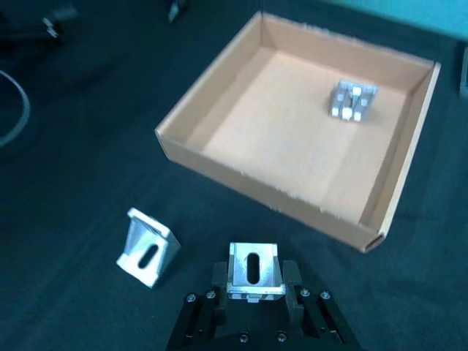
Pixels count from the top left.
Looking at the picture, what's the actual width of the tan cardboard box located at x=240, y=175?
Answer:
20 cm.
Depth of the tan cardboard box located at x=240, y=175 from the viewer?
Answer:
23 cm.
